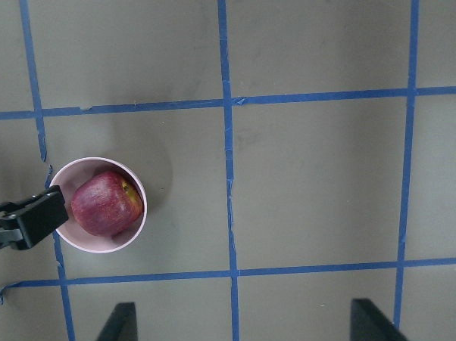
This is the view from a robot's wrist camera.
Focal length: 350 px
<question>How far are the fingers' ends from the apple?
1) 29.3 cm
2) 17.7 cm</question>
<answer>1</answer>
